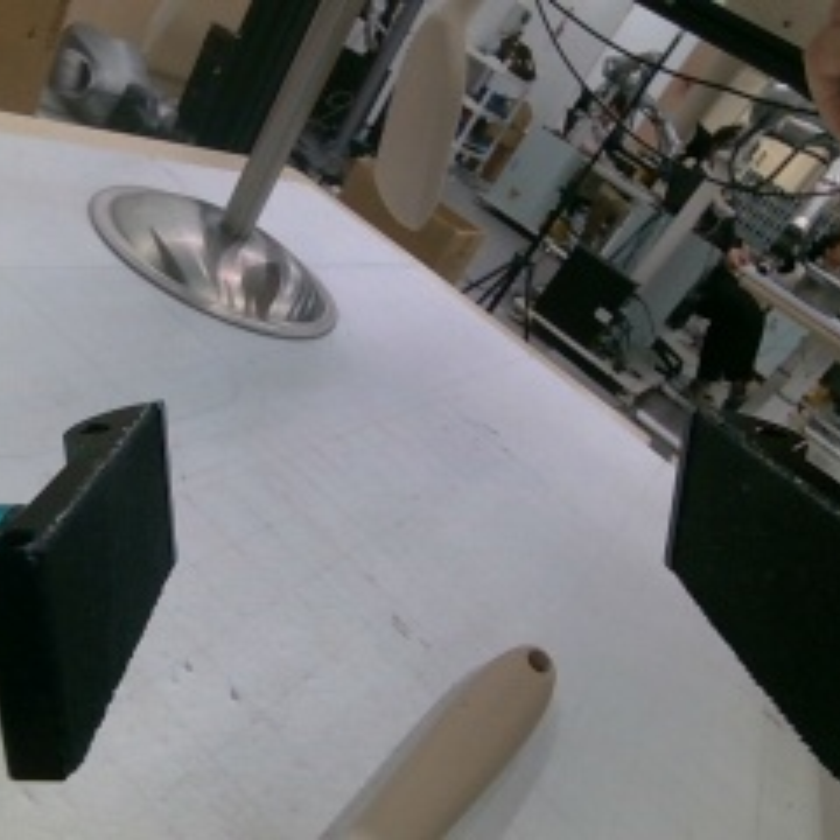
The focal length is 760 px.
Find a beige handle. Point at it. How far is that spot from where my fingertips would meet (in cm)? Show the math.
Where the fingertips would meet: at (415, 469), depth ~ 11.4 cm
Beige handle: at (477, 726), depth ~ 21.3 cm
Ahead = object depth - fingertip depth = 21.3 - 11.4 = 9.9 cm
Right of the fingertips ~ 2.6 cm
Down from the fingertips ~ 7.9 cm
Total distance = sqrt(ahead**2 + right**2 + down**2) = sqrt(9.9**2 + 2.6**2 + 7.9**2) = 12.9 cm
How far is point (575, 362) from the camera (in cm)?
311.2
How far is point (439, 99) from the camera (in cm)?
35.9
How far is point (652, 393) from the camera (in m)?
3.332
